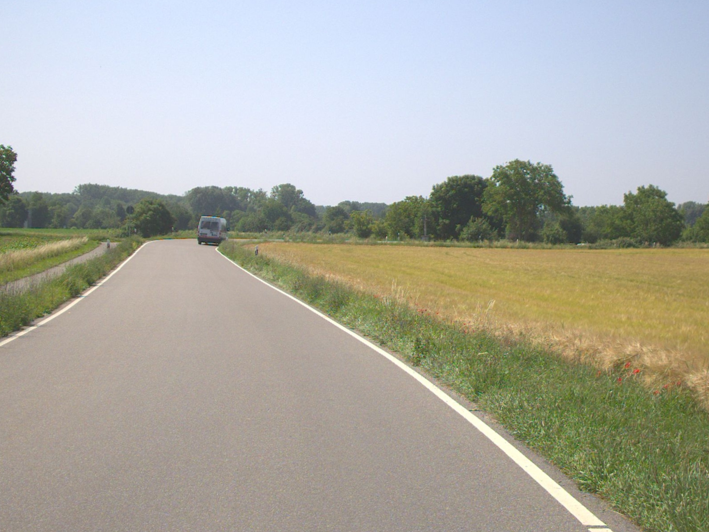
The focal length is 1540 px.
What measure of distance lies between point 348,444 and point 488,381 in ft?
11.8

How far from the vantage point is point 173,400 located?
15.5 m

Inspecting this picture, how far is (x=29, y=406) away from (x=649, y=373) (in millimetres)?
6371

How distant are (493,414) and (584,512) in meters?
5.14

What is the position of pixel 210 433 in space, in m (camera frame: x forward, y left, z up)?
(12.78, 1.19, -1.38)

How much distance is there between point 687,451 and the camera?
1026 centimetres

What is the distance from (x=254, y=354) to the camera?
71.1 feet

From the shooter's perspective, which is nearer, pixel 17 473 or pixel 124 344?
pixel 17 473

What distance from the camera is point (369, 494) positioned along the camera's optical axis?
971 centimetres

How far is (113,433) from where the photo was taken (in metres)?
12.8

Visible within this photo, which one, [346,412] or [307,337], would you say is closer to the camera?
[346,412]

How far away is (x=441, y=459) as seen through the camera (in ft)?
37.1

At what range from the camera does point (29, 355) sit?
21295 mm

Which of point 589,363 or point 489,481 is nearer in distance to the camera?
point 489,481

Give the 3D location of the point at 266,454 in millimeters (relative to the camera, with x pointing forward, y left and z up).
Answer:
(11434, 653, -1388)

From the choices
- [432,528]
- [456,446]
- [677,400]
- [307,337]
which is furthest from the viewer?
[307,337]

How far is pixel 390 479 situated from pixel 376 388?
6639 millimetres

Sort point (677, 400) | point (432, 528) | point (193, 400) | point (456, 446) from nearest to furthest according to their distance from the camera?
point (432, 528), point (456, 446), point (677, 400), point (193, 400)

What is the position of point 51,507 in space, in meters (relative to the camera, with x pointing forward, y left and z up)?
(9.19, 1.80, -1.43)

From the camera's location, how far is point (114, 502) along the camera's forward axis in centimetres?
934

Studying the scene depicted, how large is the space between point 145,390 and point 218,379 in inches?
57.6

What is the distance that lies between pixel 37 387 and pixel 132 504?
8074 millimetres

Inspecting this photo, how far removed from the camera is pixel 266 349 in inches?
901
